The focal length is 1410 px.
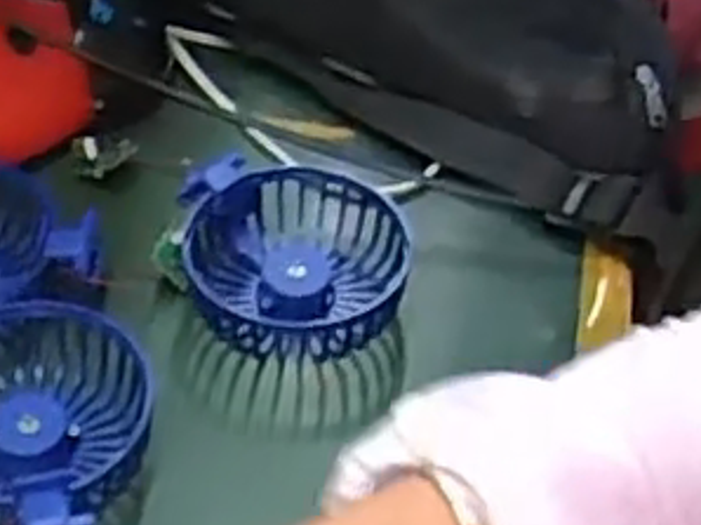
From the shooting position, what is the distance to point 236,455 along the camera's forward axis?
519 millimetres

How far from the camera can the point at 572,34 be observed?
61.5cm

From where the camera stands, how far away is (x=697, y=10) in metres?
0.921

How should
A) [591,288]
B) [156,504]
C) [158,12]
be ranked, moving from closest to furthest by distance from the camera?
[156,504], [591,288], [158,12]

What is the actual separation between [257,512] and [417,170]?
17.5 centimetres

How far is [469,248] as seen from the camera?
593 mm

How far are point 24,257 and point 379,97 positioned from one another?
175 millimetres

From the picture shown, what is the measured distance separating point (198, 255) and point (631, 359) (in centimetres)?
20.3

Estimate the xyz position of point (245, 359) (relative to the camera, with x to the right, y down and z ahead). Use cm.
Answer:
(-4.0, 3.7, 54.2)

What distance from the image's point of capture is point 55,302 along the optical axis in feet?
1.696

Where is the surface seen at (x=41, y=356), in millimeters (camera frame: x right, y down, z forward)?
(-117, 36, 529)

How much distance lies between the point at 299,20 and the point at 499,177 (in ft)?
0.429

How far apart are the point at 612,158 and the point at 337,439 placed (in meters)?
0.176

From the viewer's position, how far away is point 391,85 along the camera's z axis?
24.89 inches

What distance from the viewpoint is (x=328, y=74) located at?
2.131ft

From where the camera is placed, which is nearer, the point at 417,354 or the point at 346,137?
the point at 417,354

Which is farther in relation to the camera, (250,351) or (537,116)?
(537,116)

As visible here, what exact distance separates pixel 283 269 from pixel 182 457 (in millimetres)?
85

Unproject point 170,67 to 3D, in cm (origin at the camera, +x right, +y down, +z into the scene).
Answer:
(-8.6, -9.3, 66.6)

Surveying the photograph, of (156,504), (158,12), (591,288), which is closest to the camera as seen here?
(156,504)

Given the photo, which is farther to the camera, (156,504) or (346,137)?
(346,137)

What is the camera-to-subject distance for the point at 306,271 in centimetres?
55.1

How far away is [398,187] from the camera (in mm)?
593
